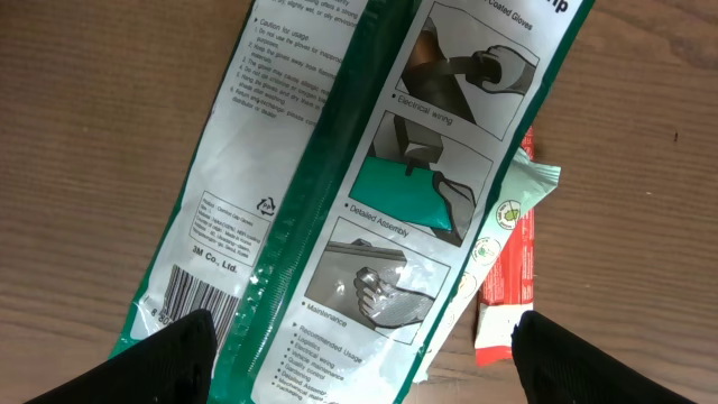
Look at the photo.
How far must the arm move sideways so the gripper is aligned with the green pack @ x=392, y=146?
0.5 inches right
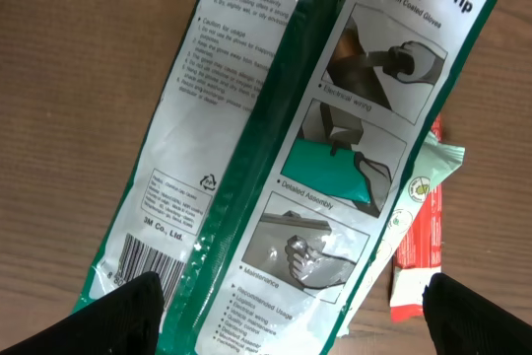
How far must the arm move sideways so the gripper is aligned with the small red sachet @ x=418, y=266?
2.9 inches right
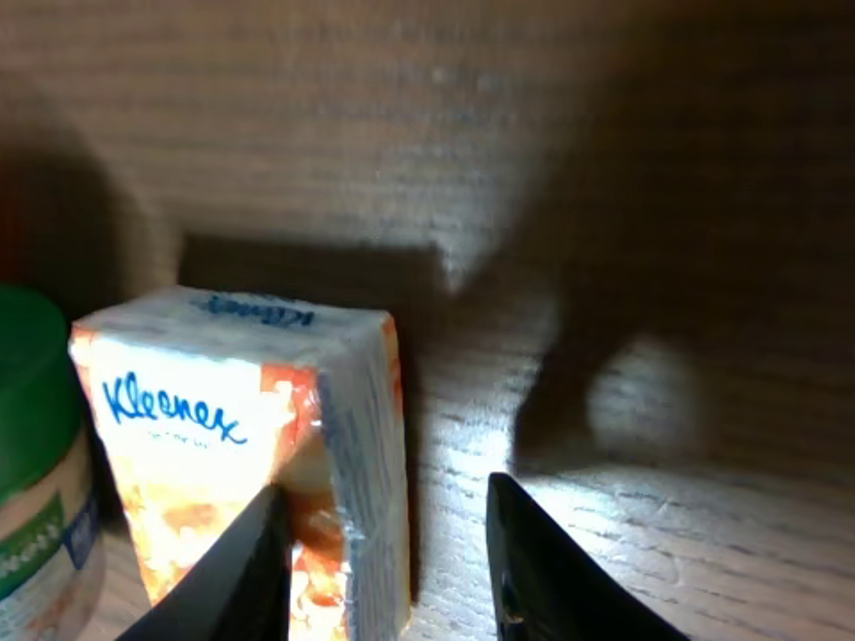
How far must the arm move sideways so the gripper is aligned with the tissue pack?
0.8 inches left
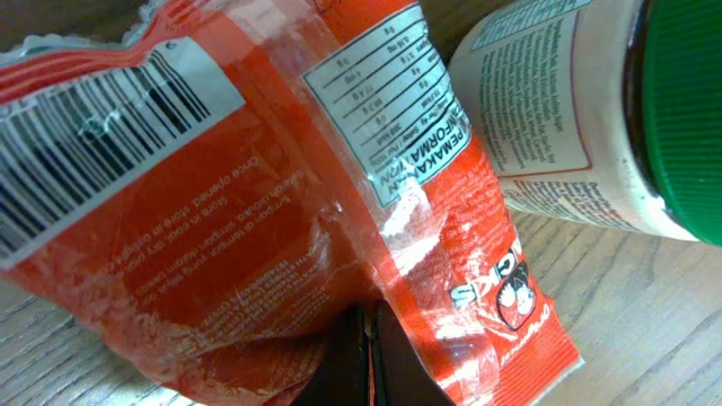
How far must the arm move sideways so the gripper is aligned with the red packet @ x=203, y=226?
1.2 inches left
